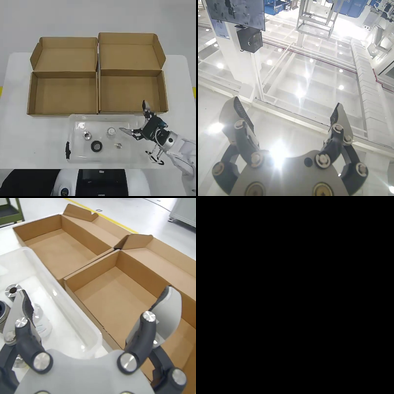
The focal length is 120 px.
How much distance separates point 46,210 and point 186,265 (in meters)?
2.368

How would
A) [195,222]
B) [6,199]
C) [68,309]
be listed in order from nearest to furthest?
[68,309]
[6,199]
[195,222]

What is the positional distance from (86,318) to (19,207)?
1189 mm

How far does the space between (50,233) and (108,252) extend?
1.019ft

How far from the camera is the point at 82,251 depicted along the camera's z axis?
1.419 ft

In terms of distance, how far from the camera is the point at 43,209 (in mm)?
1879

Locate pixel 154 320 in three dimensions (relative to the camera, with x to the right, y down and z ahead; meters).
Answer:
(0.040, 0.017, 0.086)

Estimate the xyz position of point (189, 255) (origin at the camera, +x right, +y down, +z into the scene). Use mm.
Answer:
(1263, -553, 1555)

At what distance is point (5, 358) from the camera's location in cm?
7.4

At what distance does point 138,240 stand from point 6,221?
108.4cm

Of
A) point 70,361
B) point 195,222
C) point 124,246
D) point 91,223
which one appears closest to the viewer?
point 70,361

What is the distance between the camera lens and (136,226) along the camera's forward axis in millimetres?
1859

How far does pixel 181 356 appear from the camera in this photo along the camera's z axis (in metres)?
0.281

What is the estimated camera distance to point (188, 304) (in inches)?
11.92

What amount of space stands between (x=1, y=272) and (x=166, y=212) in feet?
11.157

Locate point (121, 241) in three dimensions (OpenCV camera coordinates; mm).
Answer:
(73, -173, 355)

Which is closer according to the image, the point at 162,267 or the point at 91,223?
the point at 162,267

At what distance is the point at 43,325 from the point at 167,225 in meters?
2.672

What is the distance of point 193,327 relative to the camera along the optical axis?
0.322 metres

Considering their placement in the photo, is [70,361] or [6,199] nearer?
[70,361]

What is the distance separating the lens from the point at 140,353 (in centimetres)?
7.0

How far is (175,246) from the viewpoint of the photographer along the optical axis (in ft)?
5.339

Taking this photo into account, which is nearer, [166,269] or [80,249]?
[166,269]
